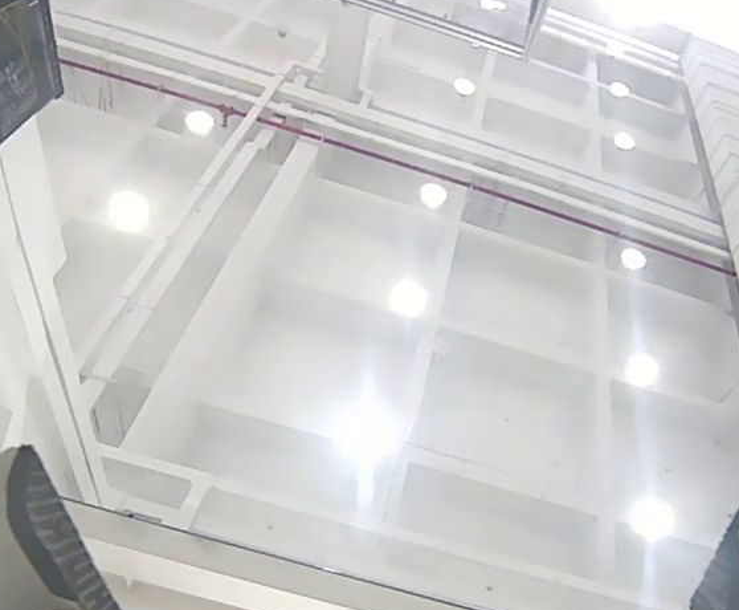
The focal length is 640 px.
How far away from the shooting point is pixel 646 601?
284.8 centimetres

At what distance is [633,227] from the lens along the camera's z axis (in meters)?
5.212

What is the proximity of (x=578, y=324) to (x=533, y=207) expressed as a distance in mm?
1133

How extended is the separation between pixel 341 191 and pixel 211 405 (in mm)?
2000

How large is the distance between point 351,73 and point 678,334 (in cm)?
333.7

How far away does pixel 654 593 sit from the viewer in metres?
2.900

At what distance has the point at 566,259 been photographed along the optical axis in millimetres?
4847

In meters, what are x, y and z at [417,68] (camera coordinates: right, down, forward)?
(0.439, -2.045, 6.190)

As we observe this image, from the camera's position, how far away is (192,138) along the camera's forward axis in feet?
15.839

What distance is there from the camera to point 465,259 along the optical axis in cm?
463.2

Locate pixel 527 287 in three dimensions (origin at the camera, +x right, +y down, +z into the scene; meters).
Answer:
(1.113, -0.127, 4.561)

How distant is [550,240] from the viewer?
4.974 meters

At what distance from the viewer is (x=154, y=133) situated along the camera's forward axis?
15.870ft

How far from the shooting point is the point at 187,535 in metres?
2.678

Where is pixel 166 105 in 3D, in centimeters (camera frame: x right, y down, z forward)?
(-143.2, -137.5, 499.7)
